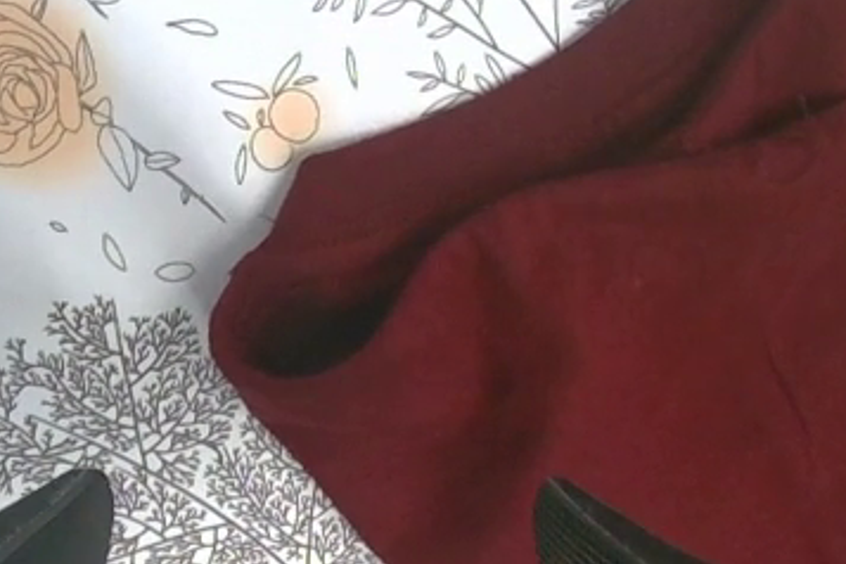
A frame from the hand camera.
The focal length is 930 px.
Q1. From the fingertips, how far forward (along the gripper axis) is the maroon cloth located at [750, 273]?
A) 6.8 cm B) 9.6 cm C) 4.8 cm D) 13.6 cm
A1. A

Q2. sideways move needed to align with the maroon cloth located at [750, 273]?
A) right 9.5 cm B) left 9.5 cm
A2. A

